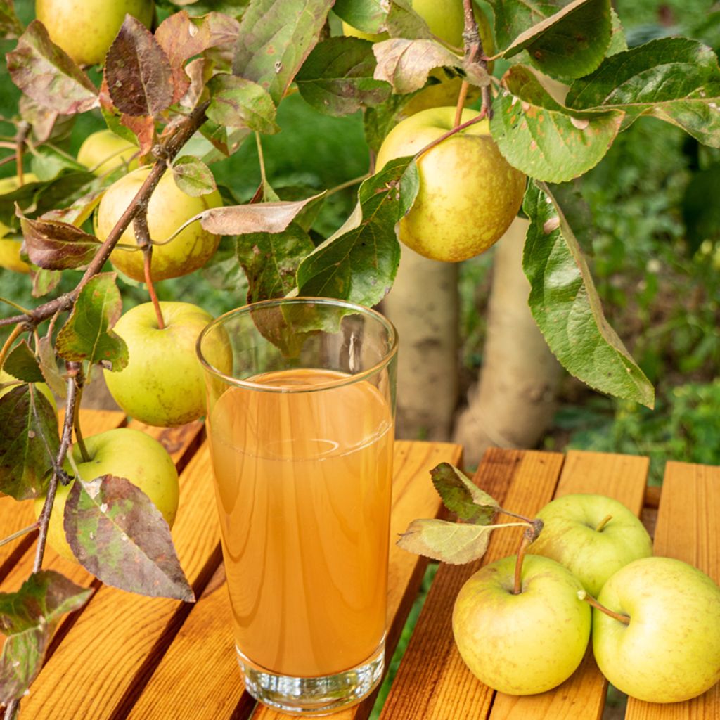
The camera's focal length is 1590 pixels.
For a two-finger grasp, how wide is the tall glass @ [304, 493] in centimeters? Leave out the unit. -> 7.0
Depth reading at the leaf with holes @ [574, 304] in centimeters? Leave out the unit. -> 59.1
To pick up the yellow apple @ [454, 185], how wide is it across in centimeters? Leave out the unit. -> 5.6
